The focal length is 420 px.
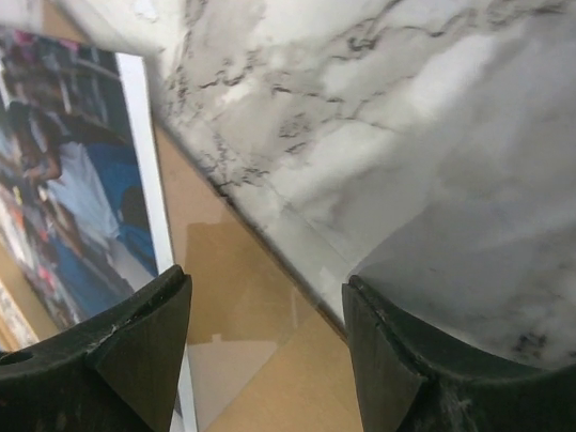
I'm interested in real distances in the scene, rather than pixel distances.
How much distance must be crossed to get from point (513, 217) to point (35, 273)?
43.0cm

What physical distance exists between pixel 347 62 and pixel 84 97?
0.16m

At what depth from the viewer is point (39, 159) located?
0.29m

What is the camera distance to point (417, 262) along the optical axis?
0.13 metres

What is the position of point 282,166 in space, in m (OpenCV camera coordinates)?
(-0.002, -0.018, 0.151)

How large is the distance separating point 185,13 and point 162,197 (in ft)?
0.27

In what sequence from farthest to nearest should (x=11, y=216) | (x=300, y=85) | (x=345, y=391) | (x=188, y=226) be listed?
(x=11, y=216)
(x=188, y=226)
(x=345, y=391)
(x=300, y=85)

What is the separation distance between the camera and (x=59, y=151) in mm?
262

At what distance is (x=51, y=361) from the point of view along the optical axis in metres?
0.07

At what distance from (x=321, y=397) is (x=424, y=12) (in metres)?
0.15

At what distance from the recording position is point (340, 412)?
176mm

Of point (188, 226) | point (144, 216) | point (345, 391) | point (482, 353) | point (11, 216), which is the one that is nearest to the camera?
point (482, 353)

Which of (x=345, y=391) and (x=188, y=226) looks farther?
(x=188, y=226)

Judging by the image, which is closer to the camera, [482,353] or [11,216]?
[482,353]

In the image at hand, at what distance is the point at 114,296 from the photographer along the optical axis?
11.39 inches

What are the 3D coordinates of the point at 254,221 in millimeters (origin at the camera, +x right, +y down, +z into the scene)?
(-13, 2, 170)

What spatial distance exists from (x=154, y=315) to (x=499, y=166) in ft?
0.31

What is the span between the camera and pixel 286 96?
14.0 centimetres

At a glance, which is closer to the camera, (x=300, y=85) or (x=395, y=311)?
(x=395, y=311)

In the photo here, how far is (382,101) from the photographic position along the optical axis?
0.391 feet

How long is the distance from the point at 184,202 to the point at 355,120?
9.7 cm

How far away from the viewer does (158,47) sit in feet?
0.56

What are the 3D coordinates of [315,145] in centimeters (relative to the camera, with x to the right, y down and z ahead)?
(0.9, -2.3, 13.9)
